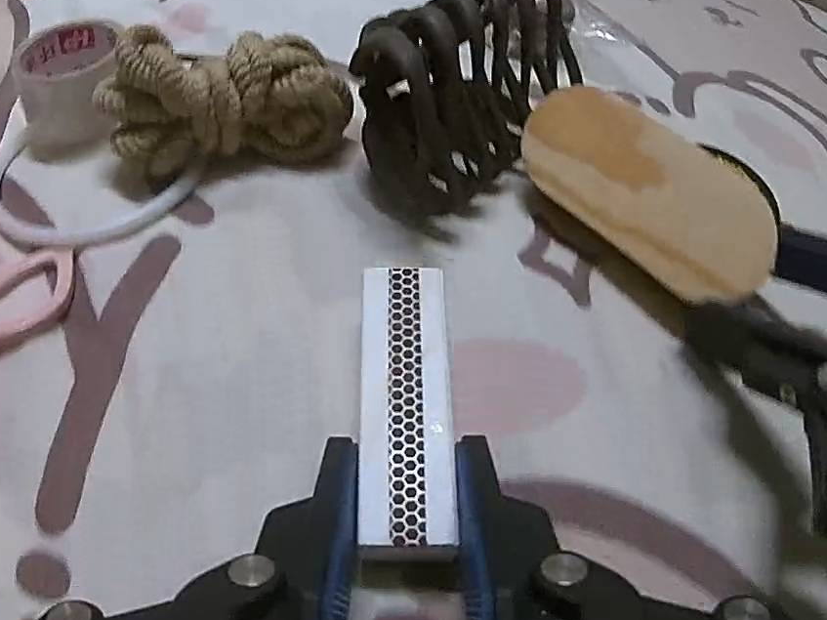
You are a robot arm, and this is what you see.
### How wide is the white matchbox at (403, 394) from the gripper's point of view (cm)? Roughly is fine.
Roughly 2 centimetres.

